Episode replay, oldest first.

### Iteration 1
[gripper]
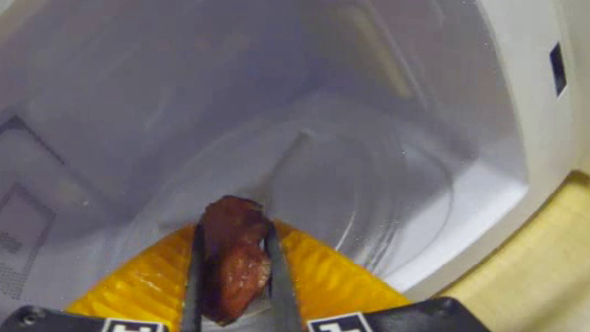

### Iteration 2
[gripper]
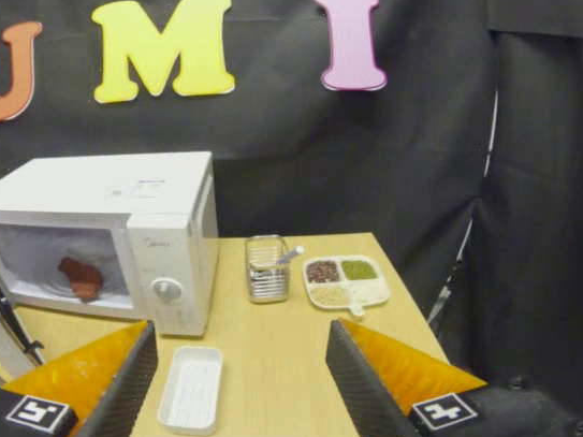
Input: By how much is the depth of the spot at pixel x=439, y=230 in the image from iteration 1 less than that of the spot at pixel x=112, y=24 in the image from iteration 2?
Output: 18.0 inches
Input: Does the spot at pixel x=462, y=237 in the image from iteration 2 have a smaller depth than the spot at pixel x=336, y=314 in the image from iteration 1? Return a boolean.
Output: false
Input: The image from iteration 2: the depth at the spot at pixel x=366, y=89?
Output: 31.2 inches
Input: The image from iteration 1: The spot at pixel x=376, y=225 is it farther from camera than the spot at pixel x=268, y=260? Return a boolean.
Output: true
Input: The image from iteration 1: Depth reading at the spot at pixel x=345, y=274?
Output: 4.4 inches
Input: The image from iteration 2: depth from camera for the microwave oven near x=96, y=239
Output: 25.8 inches
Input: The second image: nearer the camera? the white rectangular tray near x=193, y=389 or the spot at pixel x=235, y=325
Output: the white rectangular tray near x=193, y=389
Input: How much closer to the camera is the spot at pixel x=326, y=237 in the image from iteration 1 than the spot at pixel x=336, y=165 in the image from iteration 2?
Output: 25.7 inches
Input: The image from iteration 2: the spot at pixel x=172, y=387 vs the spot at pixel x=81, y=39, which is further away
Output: the spot at pixel x=81, y=39
